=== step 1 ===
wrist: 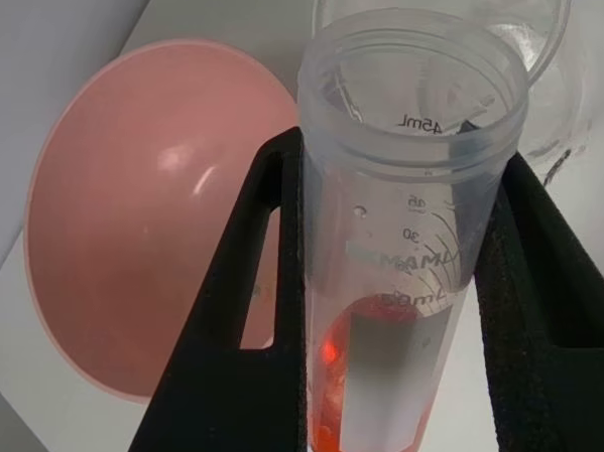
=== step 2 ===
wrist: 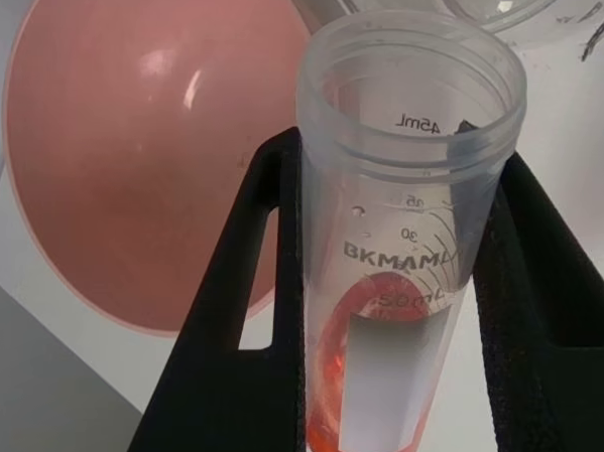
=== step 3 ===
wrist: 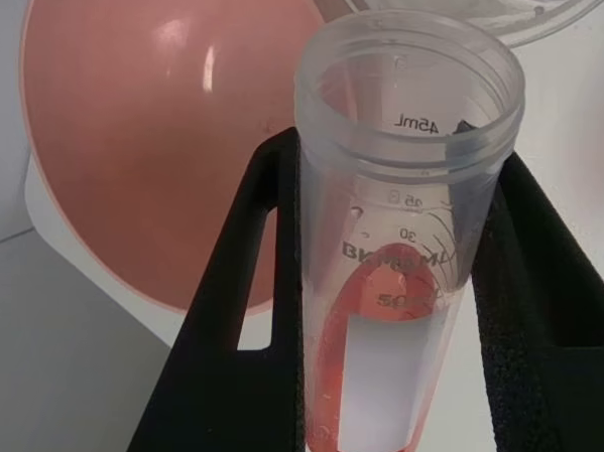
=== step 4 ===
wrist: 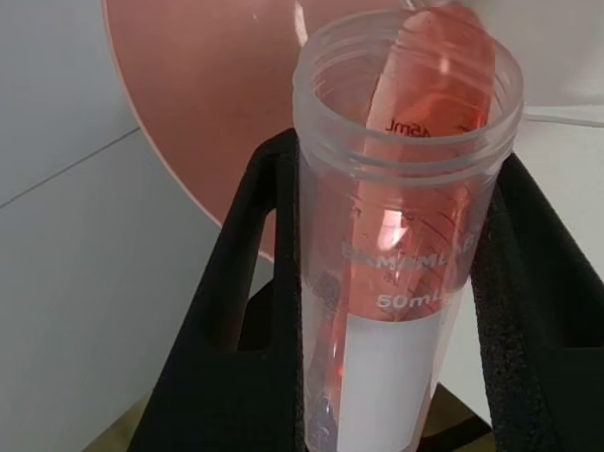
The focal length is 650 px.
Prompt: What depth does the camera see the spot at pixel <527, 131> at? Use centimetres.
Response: around 24.8cm

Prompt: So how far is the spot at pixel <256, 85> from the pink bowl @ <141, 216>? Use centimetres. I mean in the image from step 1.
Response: around 10.5cm

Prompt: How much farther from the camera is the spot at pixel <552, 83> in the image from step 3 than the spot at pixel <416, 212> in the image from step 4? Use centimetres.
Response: 13.2cm

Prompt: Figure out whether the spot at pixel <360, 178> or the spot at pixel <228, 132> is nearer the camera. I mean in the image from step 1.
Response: the spot at pixel <360, 178>

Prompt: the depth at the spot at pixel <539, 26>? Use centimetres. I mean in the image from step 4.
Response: around 22.1cm

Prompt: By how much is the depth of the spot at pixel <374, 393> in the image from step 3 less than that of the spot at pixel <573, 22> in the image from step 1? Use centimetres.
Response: 14.7cm

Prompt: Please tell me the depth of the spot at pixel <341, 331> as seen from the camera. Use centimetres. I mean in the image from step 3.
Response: around 12.0cm

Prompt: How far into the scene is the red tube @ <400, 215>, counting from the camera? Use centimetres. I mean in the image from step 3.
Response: around 10.0cm

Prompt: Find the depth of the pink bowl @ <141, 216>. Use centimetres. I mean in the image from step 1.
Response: around 33.5cm

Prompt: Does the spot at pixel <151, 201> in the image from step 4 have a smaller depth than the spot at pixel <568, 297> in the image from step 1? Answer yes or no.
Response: no

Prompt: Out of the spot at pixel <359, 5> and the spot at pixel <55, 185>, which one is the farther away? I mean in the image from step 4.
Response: the spot at pixel <55, 185>

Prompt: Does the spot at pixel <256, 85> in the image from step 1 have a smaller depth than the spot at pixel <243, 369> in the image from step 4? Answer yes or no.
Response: no

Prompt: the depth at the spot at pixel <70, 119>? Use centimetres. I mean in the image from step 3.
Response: around 27.7cm

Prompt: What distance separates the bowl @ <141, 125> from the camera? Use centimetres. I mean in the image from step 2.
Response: around 30.2cm

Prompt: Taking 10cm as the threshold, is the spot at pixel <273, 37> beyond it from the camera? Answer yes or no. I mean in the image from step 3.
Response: yes

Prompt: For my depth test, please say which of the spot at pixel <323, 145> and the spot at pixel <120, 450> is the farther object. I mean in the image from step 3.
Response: the spot at pixel <120, 450>

